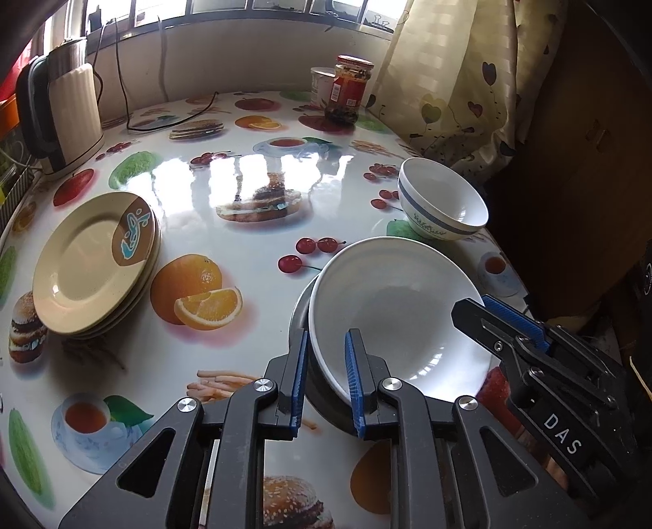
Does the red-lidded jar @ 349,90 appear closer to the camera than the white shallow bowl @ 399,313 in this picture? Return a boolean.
false
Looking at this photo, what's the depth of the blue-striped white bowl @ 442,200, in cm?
27.0 centimetres
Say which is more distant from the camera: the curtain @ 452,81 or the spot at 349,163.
the curtain @ 452,81
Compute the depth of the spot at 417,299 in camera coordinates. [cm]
15.8 centimetres
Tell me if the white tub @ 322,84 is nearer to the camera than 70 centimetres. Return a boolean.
true
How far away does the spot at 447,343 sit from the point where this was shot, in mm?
145 millimetres
